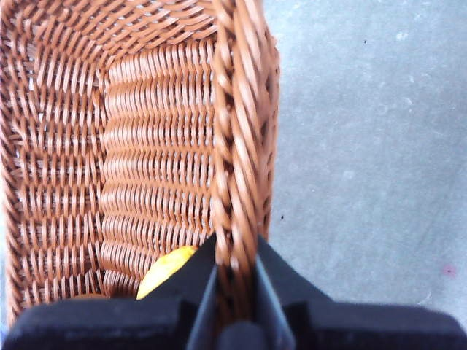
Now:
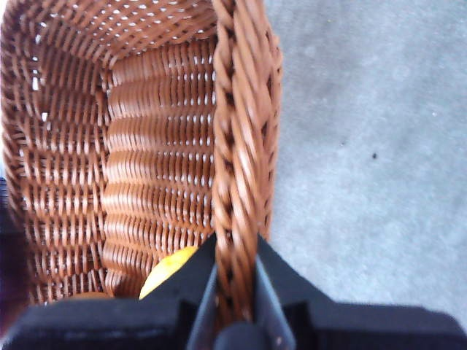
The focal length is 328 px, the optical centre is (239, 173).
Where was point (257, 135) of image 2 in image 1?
moved
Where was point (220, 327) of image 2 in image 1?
on the gripper
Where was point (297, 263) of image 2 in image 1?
hidden
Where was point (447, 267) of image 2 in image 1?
[330, 284]
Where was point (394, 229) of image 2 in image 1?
[297, 264]
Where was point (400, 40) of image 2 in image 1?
[291, 149]
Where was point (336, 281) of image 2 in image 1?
hidden
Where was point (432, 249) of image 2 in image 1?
[320, 273]
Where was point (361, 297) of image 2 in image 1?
hidden
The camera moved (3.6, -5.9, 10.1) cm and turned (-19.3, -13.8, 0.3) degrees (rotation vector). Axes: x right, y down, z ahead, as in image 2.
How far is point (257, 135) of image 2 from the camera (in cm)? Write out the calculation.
Match in image 1: it moved, so can't triangulate
Estimated depth ~ 10.2 cm
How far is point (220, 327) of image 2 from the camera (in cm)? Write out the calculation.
Match in image 1: it moves with the camera, so can't triangulate
Estimated depth ~ 9.2 cm
